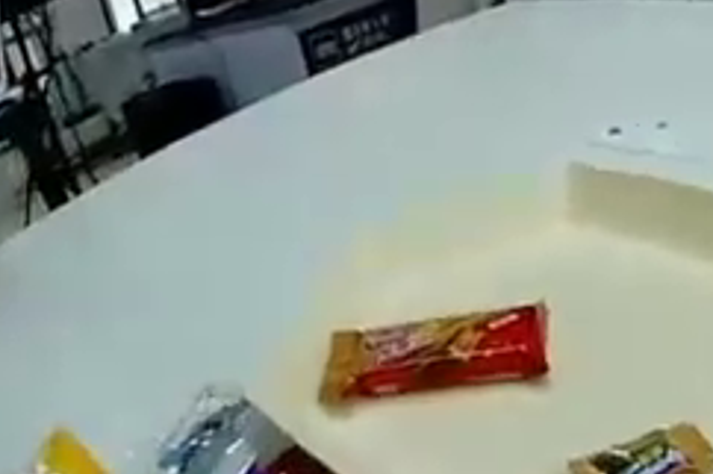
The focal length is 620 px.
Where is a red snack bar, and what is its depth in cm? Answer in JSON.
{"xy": [464, 348], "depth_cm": 22.2}
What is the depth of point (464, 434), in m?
0.207
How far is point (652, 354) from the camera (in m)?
0.216
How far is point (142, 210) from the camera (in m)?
0.504
